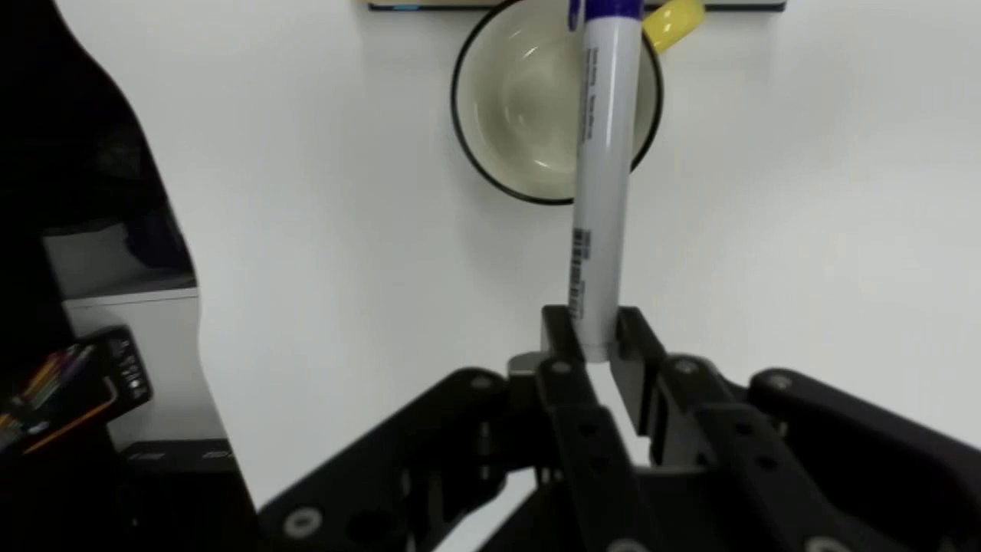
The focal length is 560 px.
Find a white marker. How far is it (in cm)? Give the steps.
Position in the image: (611, 43)
Edge pixels: (577, 179), (627, 182)
Size in the image = sqrt((627 - 577)^2 + (182 - 179)^2) = 50 px
Physical size ≈ 1.4 cm
Depth = focal length * physical size / size in the image = 560 * 1.4 / 50 = 15.7 cm
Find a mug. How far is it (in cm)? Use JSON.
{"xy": [516, 90], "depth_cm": 33.3}
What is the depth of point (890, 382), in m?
0.344
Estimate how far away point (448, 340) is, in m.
0.397
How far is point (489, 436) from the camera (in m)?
0.118
